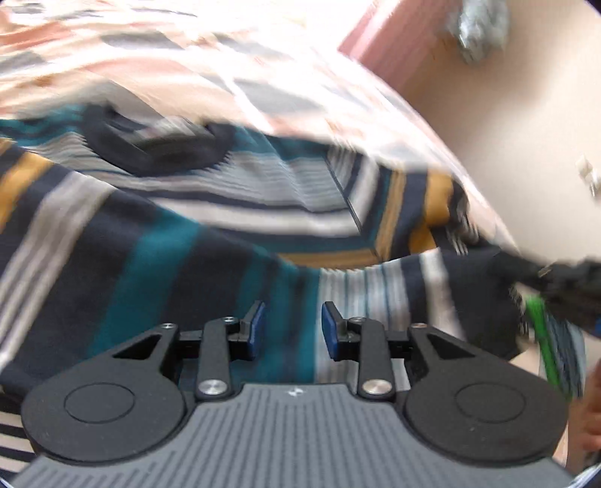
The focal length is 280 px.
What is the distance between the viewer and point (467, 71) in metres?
1.458

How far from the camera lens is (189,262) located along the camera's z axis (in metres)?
0.164

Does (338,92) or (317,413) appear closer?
(317,413)

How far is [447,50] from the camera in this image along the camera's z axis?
138.1 cm

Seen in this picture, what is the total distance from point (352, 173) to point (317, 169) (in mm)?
39

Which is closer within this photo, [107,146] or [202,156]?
[107,146]

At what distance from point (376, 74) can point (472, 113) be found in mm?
708

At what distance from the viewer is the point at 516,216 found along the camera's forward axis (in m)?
1.244

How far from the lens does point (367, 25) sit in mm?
1286

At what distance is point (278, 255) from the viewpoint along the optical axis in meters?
0.208

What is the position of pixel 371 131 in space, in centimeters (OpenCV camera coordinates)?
(13.4, -19.6, 46.6)

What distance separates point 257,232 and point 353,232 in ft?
0.317

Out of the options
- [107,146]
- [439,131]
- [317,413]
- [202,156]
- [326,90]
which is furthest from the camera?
[439,131]

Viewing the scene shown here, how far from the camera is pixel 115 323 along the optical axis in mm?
124

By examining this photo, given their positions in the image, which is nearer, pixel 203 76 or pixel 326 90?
pixel 203 76

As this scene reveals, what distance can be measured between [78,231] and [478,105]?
2.083m

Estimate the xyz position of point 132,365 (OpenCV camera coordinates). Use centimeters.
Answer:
(-4.6, 3.5, 6.3)

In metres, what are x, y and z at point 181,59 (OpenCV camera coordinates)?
(-0.191, -0.299, 0.366)

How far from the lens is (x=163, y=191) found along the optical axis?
0.629 feet

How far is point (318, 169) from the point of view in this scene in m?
0.303

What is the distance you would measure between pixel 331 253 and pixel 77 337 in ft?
0.642

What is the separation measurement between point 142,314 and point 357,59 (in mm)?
1746

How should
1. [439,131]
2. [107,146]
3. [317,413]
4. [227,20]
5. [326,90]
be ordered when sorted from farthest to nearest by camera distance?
1. [439,131]
2. [227,20]
3. [326,90]
4. [107,146]
5. [317,413]
